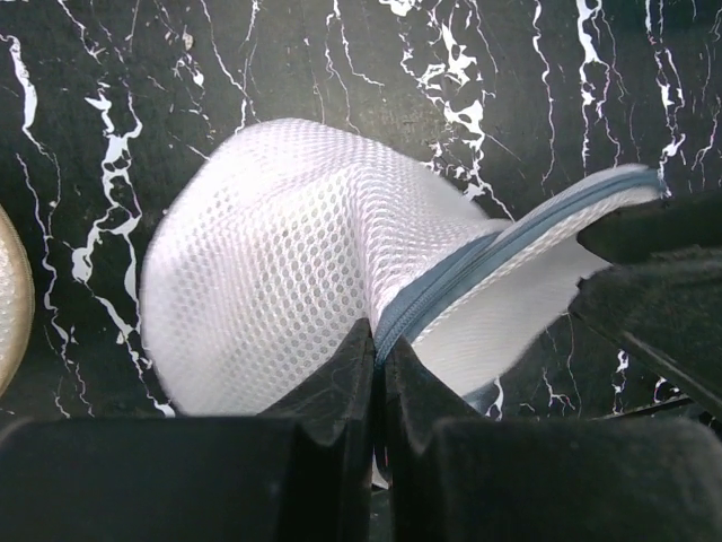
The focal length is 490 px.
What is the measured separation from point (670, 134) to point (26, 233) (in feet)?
1.436

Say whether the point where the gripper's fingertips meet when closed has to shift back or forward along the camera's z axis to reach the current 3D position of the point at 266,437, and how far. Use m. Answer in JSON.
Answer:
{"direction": "back", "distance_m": 0.115}

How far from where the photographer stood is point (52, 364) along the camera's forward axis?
0.991 feet

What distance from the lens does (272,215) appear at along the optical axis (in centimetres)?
16.5

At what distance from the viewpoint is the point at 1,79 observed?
279 millimetres

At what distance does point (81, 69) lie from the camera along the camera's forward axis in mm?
285

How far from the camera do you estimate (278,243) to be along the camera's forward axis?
16.1cm

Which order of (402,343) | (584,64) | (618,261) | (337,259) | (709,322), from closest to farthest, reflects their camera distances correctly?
1. (709,322)
2. (402,343)
3. (337,259)
4. (618,261)
5. (584,64)

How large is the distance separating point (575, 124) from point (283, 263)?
27.1cm

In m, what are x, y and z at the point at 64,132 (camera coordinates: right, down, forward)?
(-0.170, -0.079, 0.287)

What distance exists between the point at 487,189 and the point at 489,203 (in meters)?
0.010

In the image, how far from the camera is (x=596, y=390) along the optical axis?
36.9cm

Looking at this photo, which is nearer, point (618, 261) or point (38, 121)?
point (618, 261)

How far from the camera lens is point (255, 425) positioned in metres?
0.034

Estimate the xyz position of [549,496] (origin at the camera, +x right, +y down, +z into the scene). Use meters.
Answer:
(0.012, 0.014, 0.029)

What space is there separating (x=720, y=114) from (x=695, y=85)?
0.105 feet

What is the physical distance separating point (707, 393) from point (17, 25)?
0.356 m

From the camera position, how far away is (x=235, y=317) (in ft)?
0.555

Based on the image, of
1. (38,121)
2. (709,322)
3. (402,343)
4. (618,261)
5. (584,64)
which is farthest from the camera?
(584,64)

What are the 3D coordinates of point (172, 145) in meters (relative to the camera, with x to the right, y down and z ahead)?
(-0.113, -0.075, 0.297)

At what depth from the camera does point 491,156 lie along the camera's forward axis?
1.084 feet

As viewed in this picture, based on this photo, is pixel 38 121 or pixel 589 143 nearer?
pixel 38 121

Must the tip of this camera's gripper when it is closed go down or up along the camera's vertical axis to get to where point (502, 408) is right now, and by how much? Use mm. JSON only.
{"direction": "down", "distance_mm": 83}

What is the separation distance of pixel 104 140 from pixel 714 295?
0.307 metres

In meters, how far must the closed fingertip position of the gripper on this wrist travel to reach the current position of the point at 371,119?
0.203

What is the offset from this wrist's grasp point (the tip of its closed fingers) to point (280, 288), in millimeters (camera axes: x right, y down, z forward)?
(-31, -13, 11)
